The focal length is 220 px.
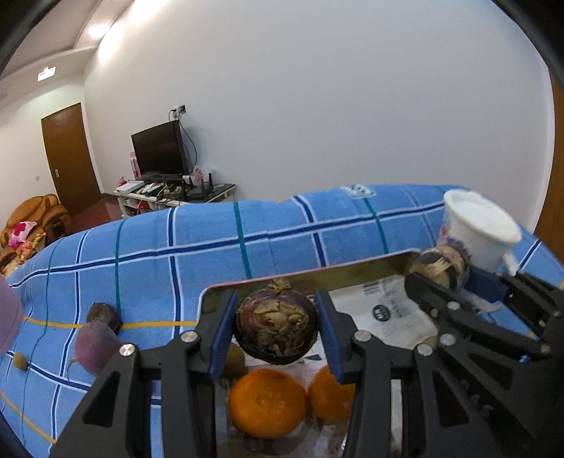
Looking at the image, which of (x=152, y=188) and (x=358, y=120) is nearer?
(x=358, y=120)

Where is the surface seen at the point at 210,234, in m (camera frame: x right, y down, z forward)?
(-0.068, -0.007, 0.221)

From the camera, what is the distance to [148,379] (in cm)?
6.1

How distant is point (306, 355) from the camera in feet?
0.493

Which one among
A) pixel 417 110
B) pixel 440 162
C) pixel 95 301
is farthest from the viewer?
pixel 440 162

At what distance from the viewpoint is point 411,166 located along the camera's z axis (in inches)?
34.40

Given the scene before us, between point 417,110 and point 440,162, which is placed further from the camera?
point 440,162

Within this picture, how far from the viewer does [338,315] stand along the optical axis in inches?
3.66

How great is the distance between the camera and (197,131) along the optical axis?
4.562 feet

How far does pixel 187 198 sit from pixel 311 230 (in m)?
1.263

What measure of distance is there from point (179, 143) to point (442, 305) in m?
1.695

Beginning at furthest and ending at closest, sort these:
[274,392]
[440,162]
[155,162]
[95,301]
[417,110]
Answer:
[155,162], [440,162], [417,110], [95,301], [274,392]

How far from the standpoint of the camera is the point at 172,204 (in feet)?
4.332

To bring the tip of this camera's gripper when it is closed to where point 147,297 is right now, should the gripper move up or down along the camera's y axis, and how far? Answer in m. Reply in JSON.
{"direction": "down", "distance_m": 0.026}

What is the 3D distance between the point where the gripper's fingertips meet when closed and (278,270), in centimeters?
8.2

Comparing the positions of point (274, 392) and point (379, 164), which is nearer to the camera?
point (274, 392)

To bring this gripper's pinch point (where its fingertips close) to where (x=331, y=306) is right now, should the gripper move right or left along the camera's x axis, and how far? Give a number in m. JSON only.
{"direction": "right", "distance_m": 0.028}

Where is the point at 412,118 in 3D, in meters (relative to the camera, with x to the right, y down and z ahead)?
(0.643, -0.576, 0.744)

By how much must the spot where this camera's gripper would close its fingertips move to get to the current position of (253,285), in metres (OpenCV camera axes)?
(-0.017, 0.001, 0.037)

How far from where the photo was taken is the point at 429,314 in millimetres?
93

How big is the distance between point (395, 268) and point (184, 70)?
180.2cm

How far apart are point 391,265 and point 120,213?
3272mm

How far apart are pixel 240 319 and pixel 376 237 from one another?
185 mm

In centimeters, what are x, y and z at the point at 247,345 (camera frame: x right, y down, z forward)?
(-1.3, 4.9, 9.3)

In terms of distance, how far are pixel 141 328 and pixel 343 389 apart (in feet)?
0.621

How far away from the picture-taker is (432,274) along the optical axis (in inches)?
4.02

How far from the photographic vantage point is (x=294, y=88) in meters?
0.942
